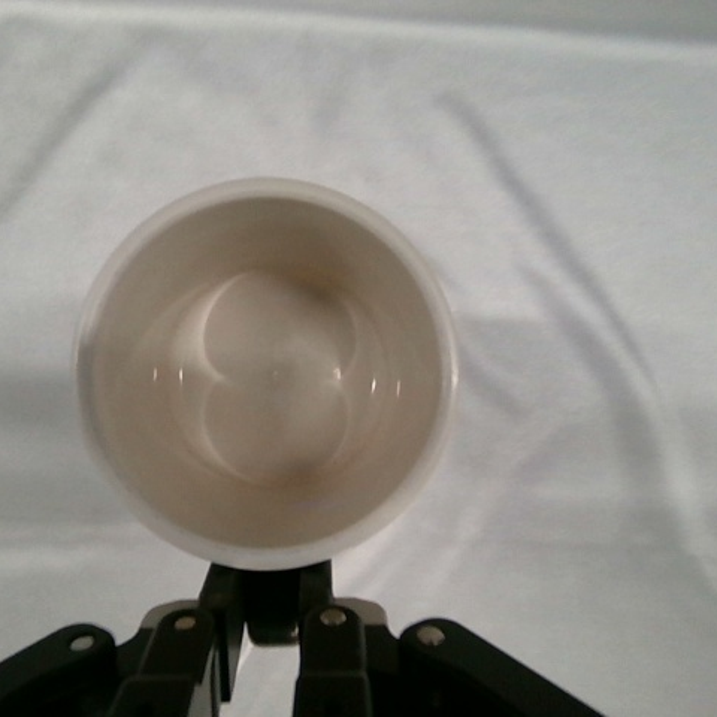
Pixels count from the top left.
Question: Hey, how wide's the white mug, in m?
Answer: 0.101 m

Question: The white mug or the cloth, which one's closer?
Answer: The white mug

